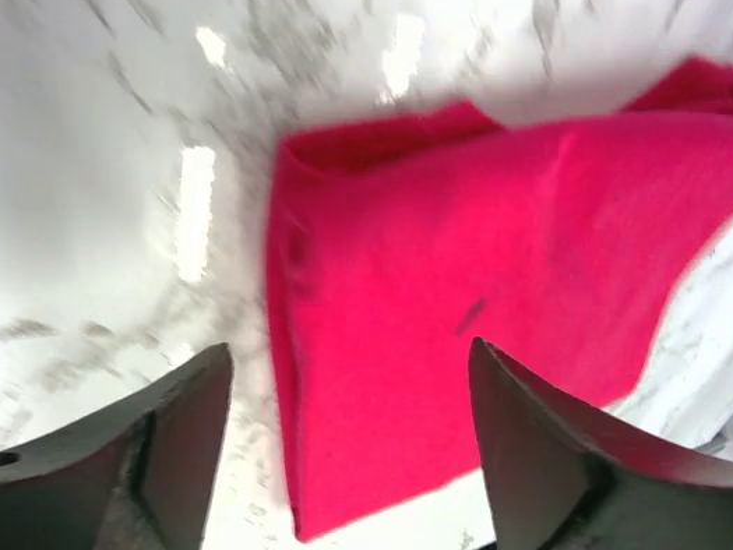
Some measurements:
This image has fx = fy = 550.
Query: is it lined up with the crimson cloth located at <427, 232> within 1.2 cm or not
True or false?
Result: false
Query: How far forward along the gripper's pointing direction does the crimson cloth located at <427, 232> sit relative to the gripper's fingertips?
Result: approx. 4.6 cm
